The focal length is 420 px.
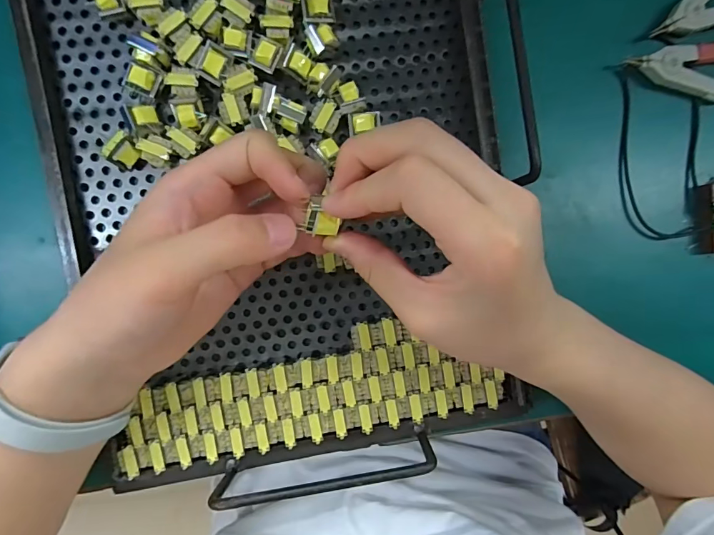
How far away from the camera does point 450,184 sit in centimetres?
15.1

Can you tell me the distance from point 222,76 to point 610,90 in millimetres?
257

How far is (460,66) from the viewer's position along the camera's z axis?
0.282m

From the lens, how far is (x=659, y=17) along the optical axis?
281 millimetres

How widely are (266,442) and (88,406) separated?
4.07 inches

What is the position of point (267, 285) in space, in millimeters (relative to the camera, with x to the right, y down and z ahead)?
(-58, 12, 283)

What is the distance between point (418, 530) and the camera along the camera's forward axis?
1.148 feet

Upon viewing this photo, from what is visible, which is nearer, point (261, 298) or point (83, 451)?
point (83, 451)

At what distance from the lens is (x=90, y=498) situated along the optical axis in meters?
1.129

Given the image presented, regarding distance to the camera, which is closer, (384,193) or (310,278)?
(384,193)

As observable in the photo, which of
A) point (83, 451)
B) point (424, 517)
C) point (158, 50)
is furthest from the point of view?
point (424, 517)

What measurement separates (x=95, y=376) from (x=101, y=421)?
4.1 centimetres

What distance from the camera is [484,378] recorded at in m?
0.271

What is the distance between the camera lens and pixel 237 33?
0.262 m

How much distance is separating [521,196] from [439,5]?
0.617 feet

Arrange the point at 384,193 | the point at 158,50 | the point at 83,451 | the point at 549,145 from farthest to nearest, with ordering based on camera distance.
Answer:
1. the point at 549,145
2. the point at 158,50
3. the point at 83,451
4. the point at 384,193

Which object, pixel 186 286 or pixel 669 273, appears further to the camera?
pixel 669 273

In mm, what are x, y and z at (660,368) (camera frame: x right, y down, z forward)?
(172, 57, 227)

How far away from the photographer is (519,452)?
1.390 feet

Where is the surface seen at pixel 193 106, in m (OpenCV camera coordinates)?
(-0.097, -0.096, 0.263)

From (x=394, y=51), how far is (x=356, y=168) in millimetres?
148

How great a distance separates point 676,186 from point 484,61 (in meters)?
0.168

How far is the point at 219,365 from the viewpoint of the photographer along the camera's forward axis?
0.284 m
